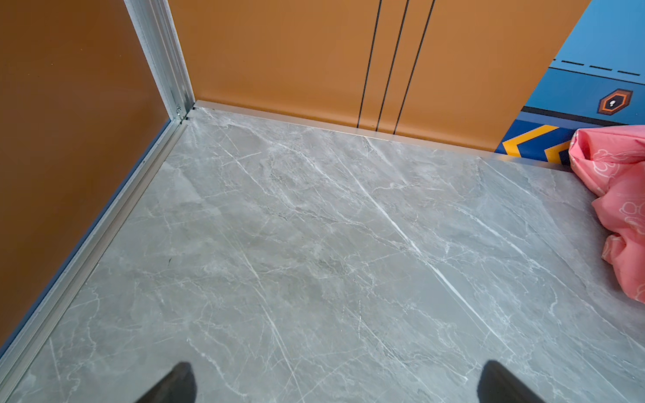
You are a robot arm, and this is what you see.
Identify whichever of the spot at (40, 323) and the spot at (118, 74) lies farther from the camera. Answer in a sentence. Checking the spot at (40, 323) against the spot at (118, 74), the farther from the camera turns out to be the spot at (118, 74).
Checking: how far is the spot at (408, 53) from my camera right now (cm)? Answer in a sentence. The spot at (408, 53) appears at a camera distance of 46.4 centimeters.
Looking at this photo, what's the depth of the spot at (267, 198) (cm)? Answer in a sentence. The photo places the spot at (267, 198) at a depth of 43.3 centimeters.
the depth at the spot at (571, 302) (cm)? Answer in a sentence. The distance between the lens and the spot at (571, 302) is 35.8 centimeters.
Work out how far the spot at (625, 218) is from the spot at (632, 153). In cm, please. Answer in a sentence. In the real scene, the spot at (625, 218) and the spot at (632, 153) are separated by 12.2 centimeters, point to point.
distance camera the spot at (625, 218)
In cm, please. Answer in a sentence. In camera coordinates, the spot at (625, 218) has a depth of 38.4 centimeters.
